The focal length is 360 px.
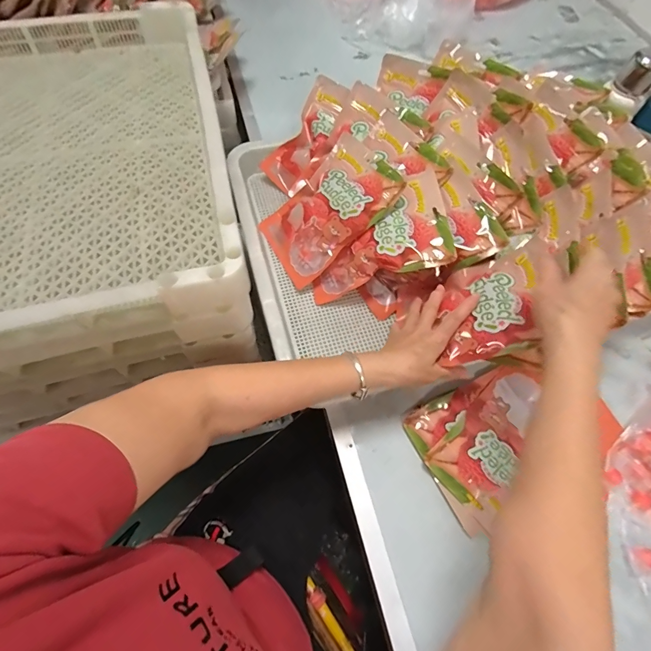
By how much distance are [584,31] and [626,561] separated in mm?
1280

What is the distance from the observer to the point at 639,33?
3.396 ft

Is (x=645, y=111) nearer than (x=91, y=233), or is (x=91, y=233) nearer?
(x=91, y=233)

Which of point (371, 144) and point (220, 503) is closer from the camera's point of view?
point (220, 503)

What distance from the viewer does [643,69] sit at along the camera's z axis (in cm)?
62.1

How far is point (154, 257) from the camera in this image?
37.8cm

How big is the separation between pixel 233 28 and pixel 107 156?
554 millimetres

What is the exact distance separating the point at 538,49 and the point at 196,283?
115.7 cm

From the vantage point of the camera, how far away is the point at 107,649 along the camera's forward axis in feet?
0.604

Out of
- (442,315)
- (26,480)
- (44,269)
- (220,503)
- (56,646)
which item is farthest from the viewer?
(220,503)

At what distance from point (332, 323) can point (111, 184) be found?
1.074 feet

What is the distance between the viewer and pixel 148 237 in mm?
388

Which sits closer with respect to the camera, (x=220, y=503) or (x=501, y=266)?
(x=501, y=266)

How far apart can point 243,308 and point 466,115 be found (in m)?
0.465

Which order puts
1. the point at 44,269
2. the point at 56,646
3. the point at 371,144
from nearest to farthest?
the point at 56,646
the point at 44,269
the point at 371,144

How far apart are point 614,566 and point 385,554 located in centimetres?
28.1

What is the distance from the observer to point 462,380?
0.518 meters

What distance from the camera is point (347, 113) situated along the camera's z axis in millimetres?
597

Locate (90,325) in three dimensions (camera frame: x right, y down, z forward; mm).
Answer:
(-222, 0, 342)

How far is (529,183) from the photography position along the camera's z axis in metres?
0.495

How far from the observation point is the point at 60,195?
1.332 ft

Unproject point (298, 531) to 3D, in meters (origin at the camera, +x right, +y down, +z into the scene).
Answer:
(-0.039, 0.303, 0.530)

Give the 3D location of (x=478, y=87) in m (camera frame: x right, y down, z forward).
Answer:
(0.226, -0.353, 0.536)
